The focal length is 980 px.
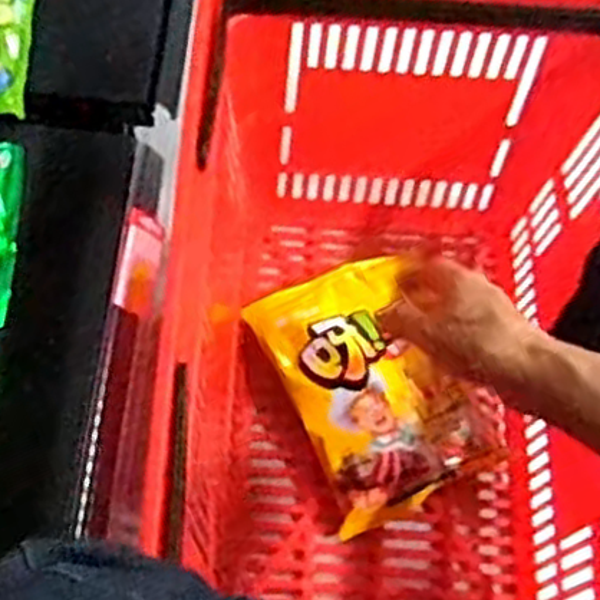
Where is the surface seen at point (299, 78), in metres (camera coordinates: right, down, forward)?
(-0.001, -0.178, 0.798)

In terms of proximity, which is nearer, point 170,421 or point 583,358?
point 583,358

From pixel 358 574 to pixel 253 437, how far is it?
0.140m

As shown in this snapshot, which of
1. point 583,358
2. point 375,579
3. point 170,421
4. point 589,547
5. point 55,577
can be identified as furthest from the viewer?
point 375,579

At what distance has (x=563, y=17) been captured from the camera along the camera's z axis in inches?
29.41

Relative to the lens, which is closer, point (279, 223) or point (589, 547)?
point (589, 547)

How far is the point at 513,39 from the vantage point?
2.521 feet

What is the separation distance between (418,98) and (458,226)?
0.158m

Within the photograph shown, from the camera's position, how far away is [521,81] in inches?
31.29

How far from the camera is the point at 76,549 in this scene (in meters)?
0.355

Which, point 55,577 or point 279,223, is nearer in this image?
point 55,577

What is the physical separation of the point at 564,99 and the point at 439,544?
0.368 meters

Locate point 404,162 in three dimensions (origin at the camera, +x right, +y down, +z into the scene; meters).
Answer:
(0.091, -0.121, 0.885)

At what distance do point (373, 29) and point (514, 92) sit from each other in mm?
131

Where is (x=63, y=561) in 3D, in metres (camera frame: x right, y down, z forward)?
(-0.083, 0.092, 0.338)

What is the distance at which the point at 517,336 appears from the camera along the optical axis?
1.793ft

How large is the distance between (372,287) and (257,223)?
12.4cm

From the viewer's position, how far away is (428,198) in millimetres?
912

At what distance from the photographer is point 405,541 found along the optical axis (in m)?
0.802

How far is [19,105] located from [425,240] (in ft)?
1.289

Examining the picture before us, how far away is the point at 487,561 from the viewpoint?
2.635 feet

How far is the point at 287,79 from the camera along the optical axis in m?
0.804

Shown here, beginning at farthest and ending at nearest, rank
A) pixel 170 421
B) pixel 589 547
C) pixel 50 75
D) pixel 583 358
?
pixel 50 75 → pixel 589 547 → pixel 170 421 → pixel 583 358
